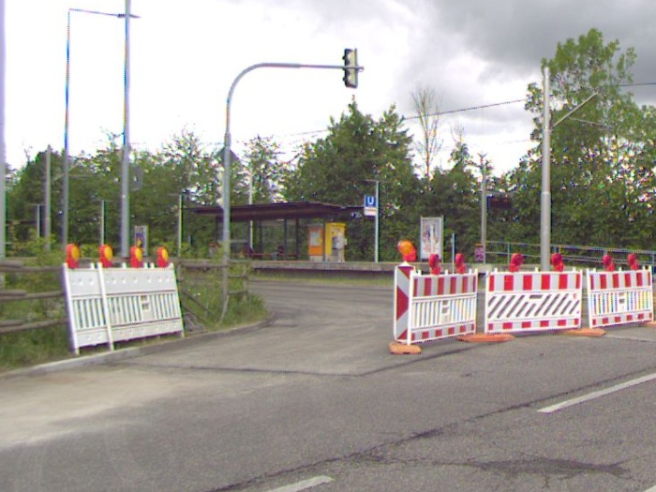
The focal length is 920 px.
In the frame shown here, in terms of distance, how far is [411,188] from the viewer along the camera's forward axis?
56.3m

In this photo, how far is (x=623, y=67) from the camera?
46.4 metres

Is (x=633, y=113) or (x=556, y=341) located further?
(x=633, y=113)

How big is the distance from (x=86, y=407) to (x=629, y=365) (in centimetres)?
610

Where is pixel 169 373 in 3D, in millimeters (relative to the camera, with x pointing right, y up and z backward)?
(-1637, -1292, -10083)

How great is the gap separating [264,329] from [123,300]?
310cm

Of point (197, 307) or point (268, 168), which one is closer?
point (197, 307)

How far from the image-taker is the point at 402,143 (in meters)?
58.5

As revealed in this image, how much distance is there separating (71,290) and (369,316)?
24.8 feet

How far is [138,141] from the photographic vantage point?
8324 cm

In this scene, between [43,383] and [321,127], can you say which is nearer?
[43,383]

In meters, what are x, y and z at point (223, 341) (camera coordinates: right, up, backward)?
(-1.40, -1.27, -13.03)

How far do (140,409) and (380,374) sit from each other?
112 inches

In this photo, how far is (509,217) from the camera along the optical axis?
49216 millimetres

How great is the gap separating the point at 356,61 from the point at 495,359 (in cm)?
1502

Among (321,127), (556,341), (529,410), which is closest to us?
(529,410)

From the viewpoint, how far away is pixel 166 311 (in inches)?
553

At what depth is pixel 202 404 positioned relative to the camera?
8.37m

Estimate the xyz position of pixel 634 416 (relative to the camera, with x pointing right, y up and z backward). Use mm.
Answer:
(2625, -1412, -7626)

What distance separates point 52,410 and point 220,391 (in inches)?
61.9

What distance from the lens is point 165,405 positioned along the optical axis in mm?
8270

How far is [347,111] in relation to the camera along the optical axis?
2297 inches

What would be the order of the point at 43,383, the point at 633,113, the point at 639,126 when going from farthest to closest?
the point at 639,126 > the point at 633,113 > the point at 43,383
